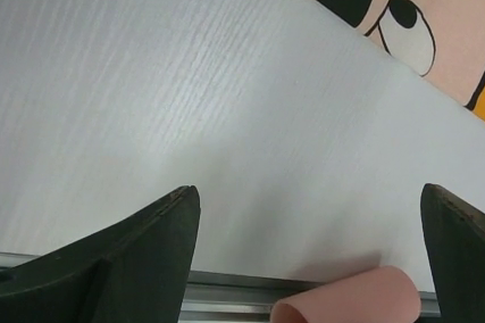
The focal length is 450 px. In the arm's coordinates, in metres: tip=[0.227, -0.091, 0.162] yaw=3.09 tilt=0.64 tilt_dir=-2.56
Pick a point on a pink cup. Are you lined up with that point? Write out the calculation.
Pink cup: at (346, 316)
Going straight down, the gripper lands at: (180, 65)
Error right in the picture ≈ 0.094 m
Error up in the picture ≈ -0.225 m
Picture right, in the arm's axes = (cos(yaw), sin(yaw)) = (cos(3.09), sin(3.09)) = (-0.999, 0.052)
Picture up, in the arm's axes = (-sin(yaw), cos(yaw)) = (-0.052, -0.999)
Move = error right × picture right + error up × picture up = 0.094 × (-0.999, 0.052) + (-0.225) × (-0.052, -0.999) = (-0.082, 0.230) m
New position = tip + move = (0.227, -0.091) + (-0.082, 0.230) = (0.145, 0.139) m
Length of the move = √((-0.082)² + 0.230²) = 0.244 m
Lined up (within 0.02 m)? 0.244 ≥ 0.02, so no
